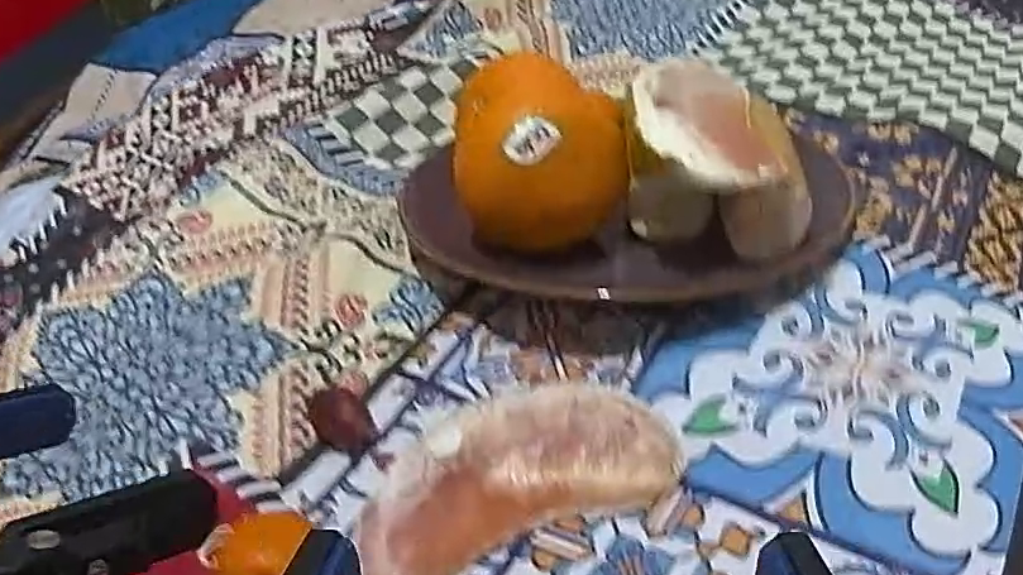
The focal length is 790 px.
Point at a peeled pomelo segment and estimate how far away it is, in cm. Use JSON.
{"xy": [526, 487], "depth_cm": 22.4}
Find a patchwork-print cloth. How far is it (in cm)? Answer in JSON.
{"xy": [855, 393], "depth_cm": 24.0}
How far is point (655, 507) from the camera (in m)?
0.223
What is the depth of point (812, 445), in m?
0.230
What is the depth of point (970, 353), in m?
0.244
